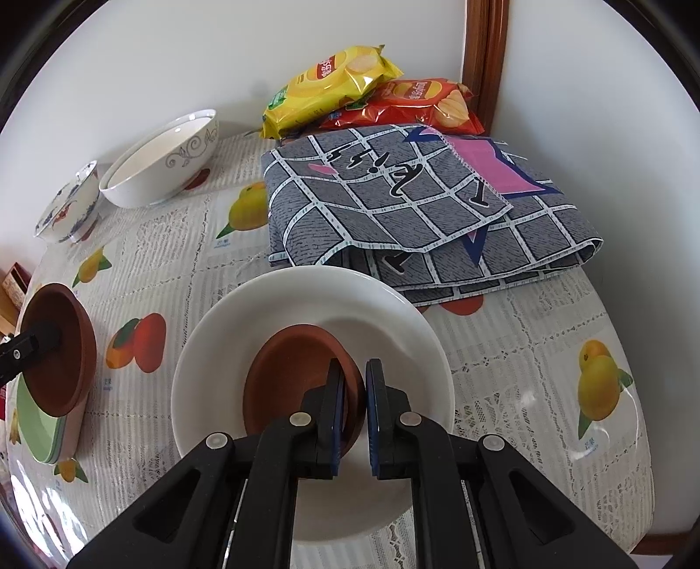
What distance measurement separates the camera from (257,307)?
0.127 metres

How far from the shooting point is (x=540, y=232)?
16.8 centimetres

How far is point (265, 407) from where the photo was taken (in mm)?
120

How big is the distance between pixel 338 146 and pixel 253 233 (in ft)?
0.357

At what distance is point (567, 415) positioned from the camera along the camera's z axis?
12.9cm

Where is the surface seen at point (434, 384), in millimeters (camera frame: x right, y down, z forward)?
(31, 34, 101)

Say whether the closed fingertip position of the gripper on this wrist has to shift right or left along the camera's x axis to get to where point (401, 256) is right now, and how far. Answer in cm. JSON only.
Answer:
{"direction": "right", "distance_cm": 3.0}

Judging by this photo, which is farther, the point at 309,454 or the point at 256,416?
the point at 256,416

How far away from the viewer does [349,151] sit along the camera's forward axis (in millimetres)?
213

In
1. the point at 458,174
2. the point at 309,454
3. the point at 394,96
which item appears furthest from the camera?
the point at 394,96

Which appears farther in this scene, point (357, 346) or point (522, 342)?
point (522, 342)

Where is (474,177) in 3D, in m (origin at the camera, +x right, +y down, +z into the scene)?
(0.101, -0.103, 0.197)

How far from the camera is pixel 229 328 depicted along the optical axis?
0.396 feet

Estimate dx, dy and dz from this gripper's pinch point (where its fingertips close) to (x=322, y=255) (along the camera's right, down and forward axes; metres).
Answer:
(-0.017, -0.058, 0.002)

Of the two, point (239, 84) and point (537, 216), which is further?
point (239, 84)

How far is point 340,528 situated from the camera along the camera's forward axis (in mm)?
75

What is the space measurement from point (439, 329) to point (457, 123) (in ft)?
0.748

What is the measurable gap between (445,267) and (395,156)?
0.110m

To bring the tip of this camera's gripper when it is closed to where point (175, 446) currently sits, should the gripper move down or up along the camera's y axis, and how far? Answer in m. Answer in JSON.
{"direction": "down", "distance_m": 0.063}

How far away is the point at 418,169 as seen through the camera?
8.24 inches

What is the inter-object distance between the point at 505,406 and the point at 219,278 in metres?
0.228

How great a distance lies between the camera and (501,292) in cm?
18.0

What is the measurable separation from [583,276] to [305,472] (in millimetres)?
265

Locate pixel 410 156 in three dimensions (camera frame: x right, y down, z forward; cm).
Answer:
(4.8, -12.4, 20.9)

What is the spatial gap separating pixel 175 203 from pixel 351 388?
304 mm

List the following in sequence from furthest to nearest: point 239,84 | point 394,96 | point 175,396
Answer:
point 239,84 → point 394,96 → point 175,396

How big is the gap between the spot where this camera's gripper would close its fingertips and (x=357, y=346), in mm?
14
